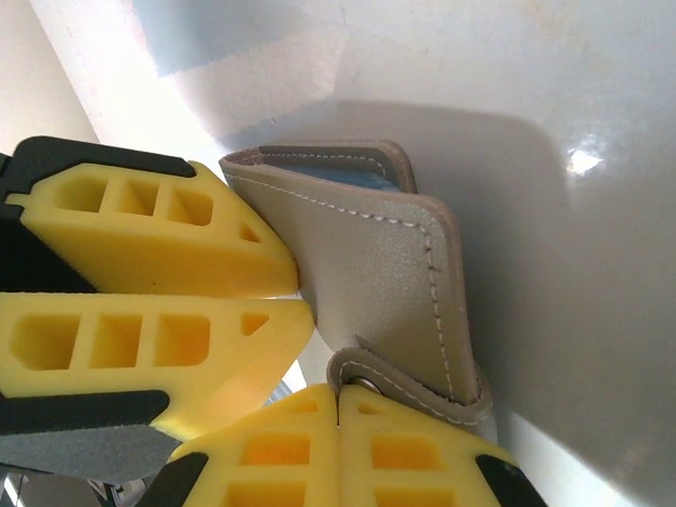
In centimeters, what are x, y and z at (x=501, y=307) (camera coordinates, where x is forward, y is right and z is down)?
(7.4, 2.8, 0.9)

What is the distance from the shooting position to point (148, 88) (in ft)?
0.69

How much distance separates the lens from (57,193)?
92 millimetres

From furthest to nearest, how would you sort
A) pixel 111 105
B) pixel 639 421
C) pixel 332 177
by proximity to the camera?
1. pixel 111 105
2. pixel 332 177
3. pixel 639 421

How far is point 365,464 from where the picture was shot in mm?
61

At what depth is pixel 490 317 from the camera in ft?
0.26

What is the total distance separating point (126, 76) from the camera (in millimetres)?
239

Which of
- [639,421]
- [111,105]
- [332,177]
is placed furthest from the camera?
[111,105]

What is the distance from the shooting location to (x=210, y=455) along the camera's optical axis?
0.06 m

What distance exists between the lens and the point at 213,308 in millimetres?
88

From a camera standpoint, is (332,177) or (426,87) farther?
(332,177)

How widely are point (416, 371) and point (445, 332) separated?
0.047 ft

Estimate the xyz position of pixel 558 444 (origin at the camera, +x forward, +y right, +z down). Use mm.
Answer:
(79, 41, 36)

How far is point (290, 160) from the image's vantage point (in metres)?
0.11

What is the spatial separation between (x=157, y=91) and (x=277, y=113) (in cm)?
11.9

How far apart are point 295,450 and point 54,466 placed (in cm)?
4.8

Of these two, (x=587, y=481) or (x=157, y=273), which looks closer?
(x=587, y=481)

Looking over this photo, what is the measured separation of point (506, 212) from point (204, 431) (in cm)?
6.7

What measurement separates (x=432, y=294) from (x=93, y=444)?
65 millimetres

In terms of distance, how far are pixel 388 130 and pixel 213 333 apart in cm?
5.2

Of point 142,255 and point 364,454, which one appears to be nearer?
point 364,454

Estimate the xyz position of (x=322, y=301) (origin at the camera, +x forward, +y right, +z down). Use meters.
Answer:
(0.098, -0.004, 0.011)

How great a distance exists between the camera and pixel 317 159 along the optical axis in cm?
9.6
